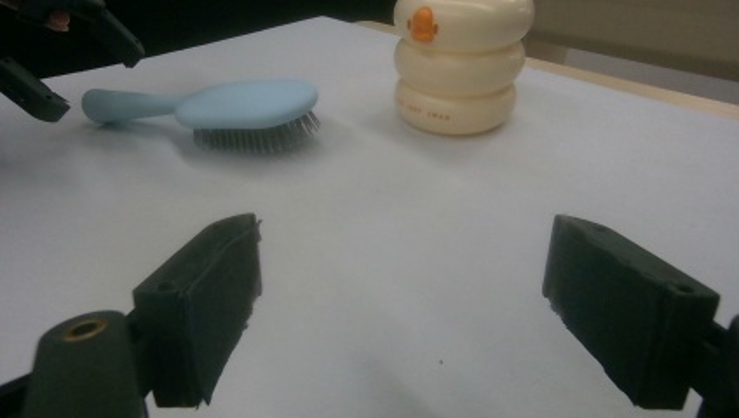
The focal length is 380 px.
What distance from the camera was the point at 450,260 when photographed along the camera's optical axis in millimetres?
207

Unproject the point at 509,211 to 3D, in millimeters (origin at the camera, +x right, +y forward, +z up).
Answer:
(89, 236, -1)

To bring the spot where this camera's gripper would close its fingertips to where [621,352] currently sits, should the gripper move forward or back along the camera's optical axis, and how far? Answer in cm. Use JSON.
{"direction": "back", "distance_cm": 3.9}

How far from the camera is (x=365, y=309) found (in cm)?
18.4

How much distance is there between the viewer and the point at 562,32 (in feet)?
5.072

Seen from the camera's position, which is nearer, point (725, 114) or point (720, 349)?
point (720, 349)

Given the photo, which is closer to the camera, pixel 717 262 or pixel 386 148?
pixel 717 262

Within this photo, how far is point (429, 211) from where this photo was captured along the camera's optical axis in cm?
23.8

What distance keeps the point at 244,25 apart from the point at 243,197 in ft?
1.677

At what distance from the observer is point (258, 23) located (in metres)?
0.655

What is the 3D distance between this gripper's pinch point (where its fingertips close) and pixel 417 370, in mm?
78

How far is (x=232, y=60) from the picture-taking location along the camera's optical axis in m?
0.462

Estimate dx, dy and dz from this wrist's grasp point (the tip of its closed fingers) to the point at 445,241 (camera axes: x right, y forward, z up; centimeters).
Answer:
(3.6, 10.6, -1.0)

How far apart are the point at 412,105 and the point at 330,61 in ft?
0.623

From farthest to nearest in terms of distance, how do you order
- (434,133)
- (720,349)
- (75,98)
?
(75,98), (434,133), (720,349)

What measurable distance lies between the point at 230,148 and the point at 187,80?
17.0cm

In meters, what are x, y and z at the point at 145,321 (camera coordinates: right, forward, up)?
(-0.037, 0.063, -0.019)

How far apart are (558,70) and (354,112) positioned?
294 millimetres

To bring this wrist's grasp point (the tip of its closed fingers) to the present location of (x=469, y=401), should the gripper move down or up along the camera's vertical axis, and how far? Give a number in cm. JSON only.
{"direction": "down", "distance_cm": 6.8}

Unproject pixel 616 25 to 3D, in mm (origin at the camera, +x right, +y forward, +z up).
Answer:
(932, 1408, 695)

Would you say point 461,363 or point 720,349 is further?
point 461,363

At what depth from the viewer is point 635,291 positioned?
70mm

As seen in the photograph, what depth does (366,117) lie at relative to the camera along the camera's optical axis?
1.107ft

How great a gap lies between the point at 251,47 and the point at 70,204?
325 mm

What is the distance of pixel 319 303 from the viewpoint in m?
0.187

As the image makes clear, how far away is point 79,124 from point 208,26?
34.8 centimetres

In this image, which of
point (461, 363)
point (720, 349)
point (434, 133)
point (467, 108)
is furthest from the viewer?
point (434, 133)
